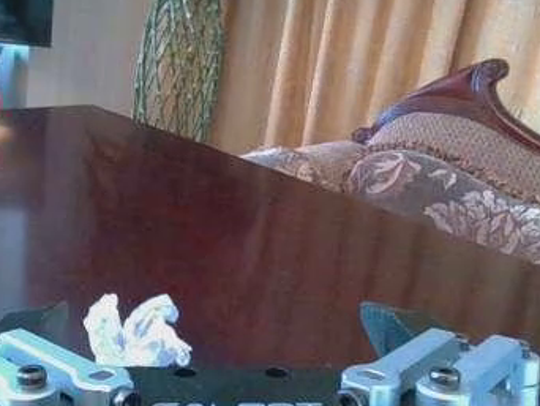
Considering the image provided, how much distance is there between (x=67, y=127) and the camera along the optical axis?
688 millimetres

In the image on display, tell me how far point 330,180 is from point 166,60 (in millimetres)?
920

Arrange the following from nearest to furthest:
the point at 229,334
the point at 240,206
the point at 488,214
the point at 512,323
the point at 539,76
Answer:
the point at 229,334 → the point at 512,323 → the point at 240,206 → the point at 488,214 → the point at 539,76

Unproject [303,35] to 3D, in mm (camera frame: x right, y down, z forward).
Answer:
(139, -703, 2595)

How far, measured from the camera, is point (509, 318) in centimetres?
39.7

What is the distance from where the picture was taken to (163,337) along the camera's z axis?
0.907 feet

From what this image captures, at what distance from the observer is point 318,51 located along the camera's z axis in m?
2.526

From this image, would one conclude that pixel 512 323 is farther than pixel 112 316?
Yes

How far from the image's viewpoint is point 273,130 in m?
2.714

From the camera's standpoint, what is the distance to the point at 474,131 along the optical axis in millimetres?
1660

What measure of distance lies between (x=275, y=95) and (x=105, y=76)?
2.815ft

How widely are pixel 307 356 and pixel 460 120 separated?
4.855ft

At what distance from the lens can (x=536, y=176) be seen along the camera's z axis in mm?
1551

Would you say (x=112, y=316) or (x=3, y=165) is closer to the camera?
(x=112, y=316)

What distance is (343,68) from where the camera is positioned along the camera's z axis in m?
2.505

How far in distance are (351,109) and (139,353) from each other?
2335 millimetres

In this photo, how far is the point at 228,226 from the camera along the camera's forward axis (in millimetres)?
474

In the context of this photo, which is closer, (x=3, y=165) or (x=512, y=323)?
(x=512, y=323)

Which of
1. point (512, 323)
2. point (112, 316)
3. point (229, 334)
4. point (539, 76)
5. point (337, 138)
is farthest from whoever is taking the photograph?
point (337, 138)

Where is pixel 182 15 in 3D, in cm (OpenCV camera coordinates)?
(-30.0, -64.6, 207.3)

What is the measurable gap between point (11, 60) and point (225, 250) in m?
2.545

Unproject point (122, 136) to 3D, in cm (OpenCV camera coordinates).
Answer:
(-16.6, -7.5, 68.1)

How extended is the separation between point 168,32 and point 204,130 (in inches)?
14.63
